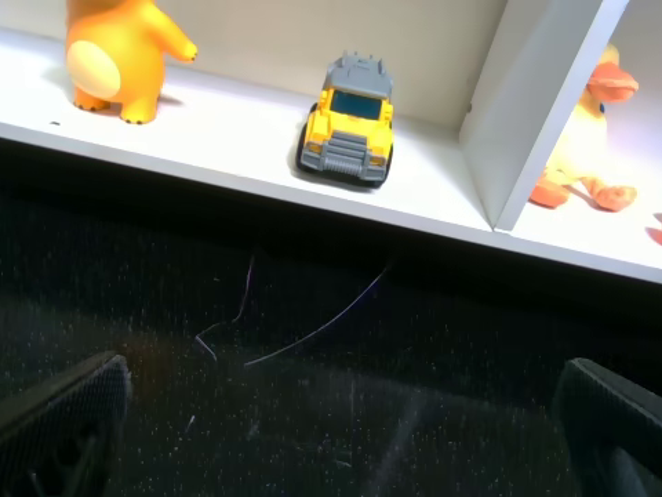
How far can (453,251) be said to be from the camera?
17.09 inches

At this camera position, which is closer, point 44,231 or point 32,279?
point 32,279

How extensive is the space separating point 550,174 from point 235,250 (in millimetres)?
257

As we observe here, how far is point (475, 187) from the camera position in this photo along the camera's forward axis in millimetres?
341

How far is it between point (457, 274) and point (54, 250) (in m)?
0.33

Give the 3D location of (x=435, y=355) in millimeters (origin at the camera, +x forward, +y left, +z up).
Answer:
(318, -73, -75)

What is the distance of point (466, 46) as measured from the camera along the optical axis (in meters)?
0.41

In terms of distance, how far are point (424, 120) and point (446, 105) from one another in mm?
25

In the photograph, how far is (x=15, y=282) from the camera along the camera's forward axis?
0.29 meters

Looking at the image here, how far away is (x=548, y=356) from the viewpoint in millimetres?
339

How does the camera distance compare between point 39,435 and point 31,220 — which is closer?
point 39,435

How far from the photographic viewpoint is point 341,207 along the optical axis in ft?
0.95

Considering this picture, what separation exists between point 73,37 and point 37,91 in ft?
0.24

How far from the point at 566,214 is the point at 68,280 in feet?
1.18

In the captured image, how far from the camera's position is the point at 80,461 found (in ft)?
0.28

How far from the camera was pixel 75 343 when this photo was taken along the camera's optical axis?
0.27 m

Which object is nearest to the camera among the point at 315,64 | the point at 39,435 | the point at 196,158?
the point at 39,435

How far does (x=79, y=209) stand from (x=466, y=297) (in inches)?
13.35

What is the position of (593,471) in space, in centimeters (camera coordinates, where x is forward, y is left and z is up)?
(8.6, -5.0, -4.3)

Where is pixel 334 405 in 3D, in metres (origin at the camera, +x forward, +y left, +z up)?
(0.267, -0.002, -0.094)

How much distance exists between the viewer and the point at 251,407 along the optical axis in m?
0.26

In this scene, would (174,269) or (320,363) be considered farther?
(174,269)

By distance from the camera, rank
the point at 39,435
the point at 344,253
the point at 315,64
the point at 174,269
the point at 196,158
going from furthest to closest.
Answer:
the point at 315,64, the point at 344,253, the point at 174,269, the point at 196,158, the point at 39,435
